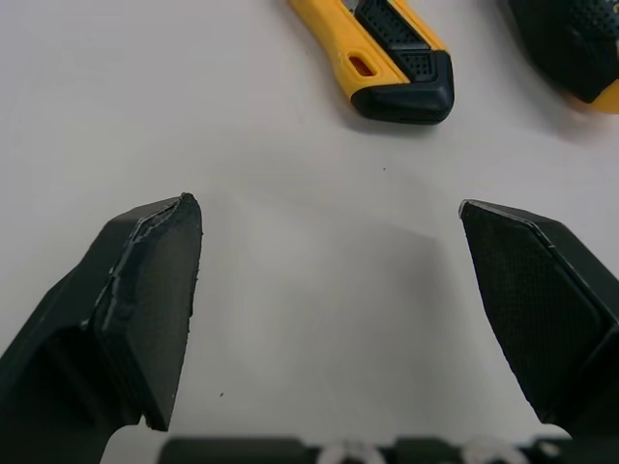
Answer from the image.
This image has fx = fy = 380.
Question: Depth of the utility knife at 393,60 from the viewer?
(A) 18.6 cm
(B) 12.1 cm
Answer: B

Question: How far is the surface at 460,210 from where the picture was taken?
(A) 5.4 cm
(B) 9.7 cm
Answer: B

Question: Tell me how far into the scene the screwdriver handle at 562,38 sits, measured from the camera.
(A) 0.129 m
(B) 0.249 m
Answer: A

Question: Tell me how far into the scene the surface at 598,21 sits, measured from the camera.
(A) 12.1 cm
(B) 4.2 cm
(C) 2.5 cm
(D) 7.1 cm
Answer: A

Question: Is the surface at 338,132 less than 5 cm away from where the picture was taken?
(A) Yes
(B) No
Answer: B

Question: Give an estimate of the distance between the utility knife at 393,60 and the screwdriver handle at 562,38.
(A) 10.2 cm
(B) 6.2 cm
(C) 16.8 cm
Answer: B

